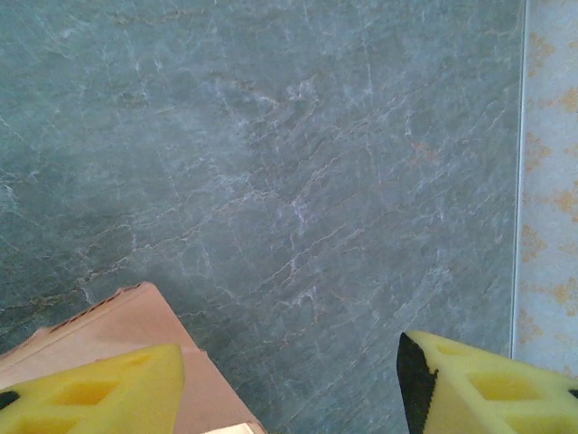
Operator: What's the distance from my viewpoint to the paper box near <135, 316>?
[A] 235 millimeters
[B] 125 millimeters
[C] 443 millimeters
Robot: [B] 125 millimeters
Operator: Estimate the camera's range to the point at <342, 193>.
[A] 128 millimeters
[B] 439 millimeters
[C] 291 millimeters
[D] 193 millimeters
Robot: [C] 291 millimeters
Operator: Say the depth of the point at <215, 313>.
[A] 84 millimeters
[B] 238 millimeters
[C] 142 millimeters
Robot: [B] 238 millimeters
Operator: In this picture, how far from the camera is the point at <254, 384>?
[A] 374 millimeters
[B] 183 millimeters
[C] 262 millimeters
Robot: [C] 262 millimeters
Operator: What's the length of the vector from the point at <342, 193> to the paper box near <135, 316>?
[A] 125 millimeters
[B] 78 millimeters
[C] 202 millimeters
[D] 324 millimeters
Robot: [C] 202 millimeters
